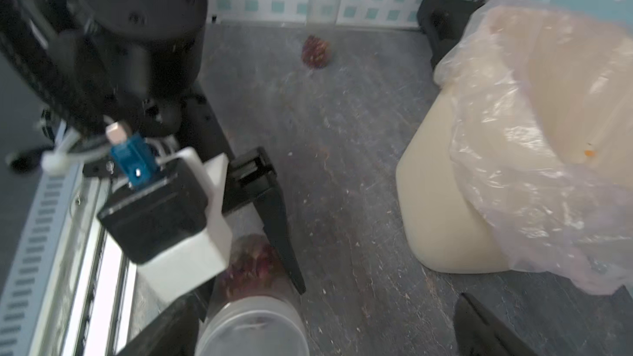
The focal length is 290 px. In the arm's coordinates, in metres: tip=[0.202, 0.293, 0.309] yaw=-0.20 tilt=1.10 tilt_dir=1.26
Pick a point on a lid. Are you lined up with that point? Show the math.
Lid: pixel (251, 352)
Spot straight below the gripper: (304, 337)
Offset right in the picture: about -0.024 m
Offset up in the picture: about -0.006 m
Picture right, in the arm's axes = (cos(yaw), sin(yaw)) = (cos(-0.20), sin(-0.20)) = (0.980, -0.199)
Picture up, in the arm's axes = (-sin(yaw), cos(yaw)) = (0.199, 0.980)
Move = offset right * picture right + offset up * picture up = -0.024 * (0.980, -0.199) + (-0.006) * (0.199, 0.980) = (-0.025, -0.001) m
Goal = tip + move = (0.202, 0.293) + (-0.025, -0.001) = (0.177, 0.292) m
Distance to move = sqrt((-0.025)^2 + (-0.001)^2) = 0.025 m
Lined up (within 0.02 m)? 0.025 >= 0.02, so no
